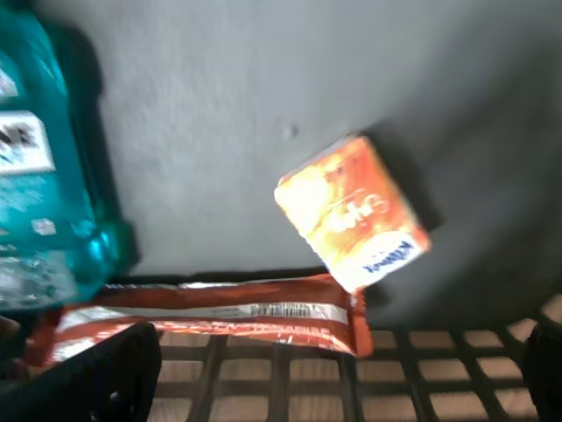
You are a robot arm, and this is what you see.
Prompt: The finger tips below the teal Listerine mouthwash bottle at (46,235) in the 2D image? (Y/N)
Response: Y

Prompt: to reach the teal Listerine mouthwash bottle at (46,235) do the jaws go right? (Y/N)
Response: N

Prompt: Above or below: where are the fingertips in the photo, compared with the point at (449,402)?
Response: above

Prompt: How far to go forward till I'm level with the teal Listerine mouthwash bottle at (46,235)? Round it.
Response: 3 inches

